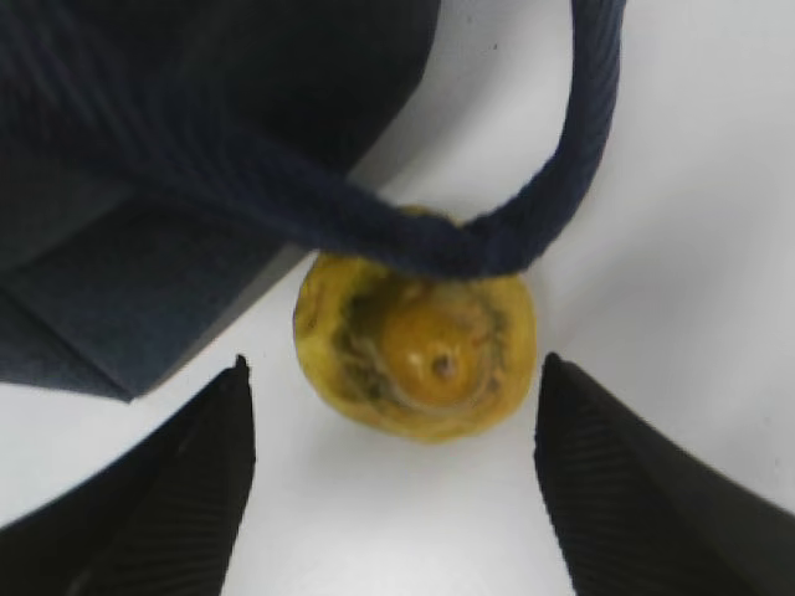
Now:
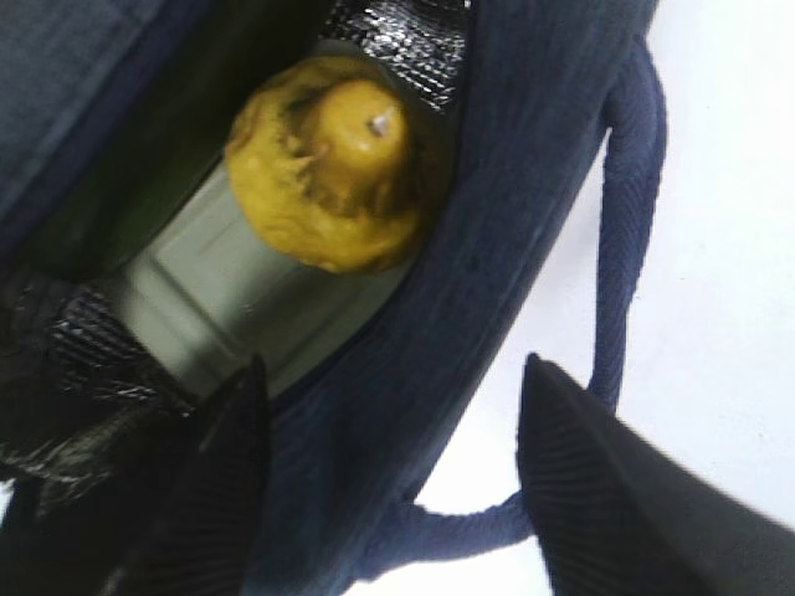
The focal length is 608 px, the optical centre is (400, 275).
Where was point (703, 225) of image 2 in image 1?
out of view
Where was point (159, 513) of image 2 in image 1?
on the gripper
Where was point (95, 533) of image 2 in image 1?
on the gripper
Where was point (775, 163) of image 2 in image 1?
out of view
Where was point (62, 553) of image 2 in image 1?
on the gripper
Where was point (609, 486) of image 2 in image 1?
on the gripper
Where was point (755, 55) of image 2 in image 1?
out of view
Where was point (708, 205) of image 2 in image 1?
out of view
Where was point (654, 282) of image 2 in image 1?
out of view
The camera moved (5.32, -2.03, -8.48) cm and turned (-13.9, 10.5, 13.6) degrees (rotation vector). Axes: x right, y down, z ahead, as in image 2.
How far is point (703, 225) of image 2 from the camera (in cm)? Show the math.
In image 1: out of view, so can't triangulate
Depth ≈ 32.1 cm
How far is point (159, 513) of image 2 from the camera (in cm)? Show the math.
In image 1: it moves with the camera, so can't triangulate
Depth ≈ 7.0 cm
